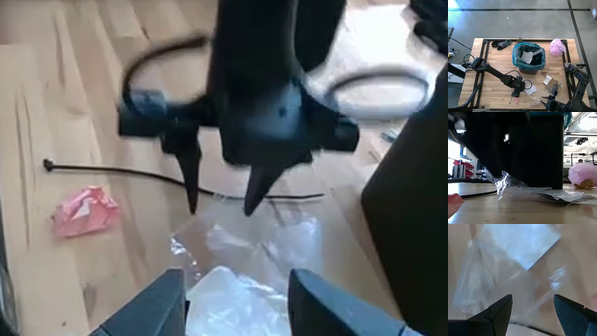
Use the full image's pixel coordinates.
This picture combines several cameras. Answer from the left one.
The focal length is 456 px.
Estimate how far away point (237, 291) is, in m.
0.392
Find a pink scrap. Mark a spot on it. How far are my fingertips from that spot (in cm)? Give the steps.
Where the fingertips would meet: pixel (244, 291), depth: about 10.9 cm
Pink scrap: pixel (86, 213), depth: about 40.3 cm
Forward = object depth - fingertip depth = 40.3 - 10.9 = 29.4 cm
Right of the fingertips: about -11.2 cm
Down from the fingertips: about -1.9 cm
Straight-line distance = sqrt(forward^2 + right^2 + down^2) = sqrt(29.4^2 + (-11.2)^2 + (-1.9)^2) = 31.5 cm
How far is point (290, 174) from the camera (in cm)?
47.9
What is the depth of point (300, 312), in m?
0.096
